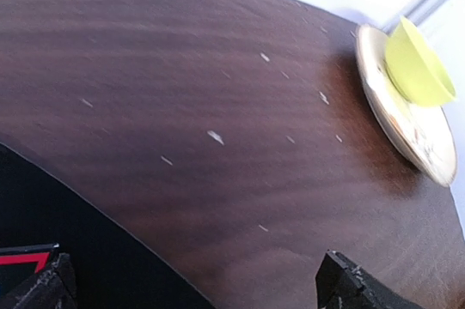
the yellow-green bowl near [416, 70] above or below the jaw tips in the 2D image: above
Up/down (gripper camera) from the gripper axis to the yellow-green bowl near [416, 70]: up
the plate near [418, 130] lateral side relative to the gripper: right
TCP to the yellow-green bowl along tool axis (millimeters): 169
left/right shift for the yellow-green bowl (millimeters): right by 219
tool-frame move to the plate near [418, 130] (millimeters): right by 243, down by 26, forward by 168
